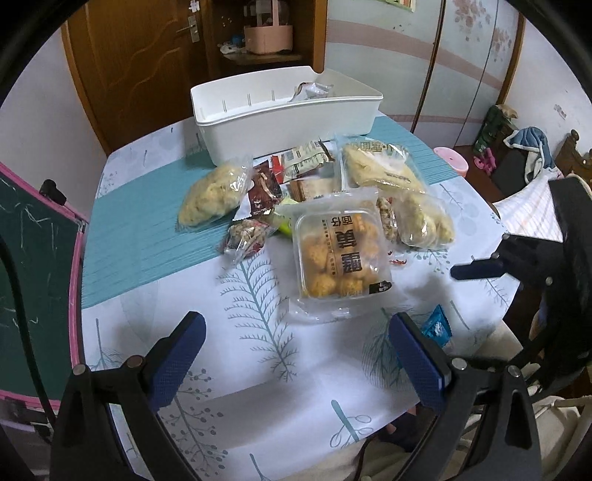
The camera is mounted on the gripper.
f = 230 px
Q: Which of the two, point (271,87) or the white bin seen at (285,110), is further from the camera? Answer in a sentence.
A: The more distant is point (271,87).
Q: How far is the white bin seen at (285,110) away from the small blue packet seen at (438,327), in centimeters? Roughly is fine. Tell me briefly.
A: About 32 cm apart.
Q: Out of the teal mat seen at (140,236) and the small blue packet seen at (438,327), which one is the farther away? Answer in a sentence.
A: The farther one is the teal mat.
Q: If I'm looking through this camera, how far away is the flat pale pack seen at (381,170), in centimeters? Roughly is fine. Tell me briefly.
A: 26 cm, roughly.
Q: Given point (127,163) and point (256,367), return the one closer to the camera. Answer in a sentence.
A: That's point (256,367).
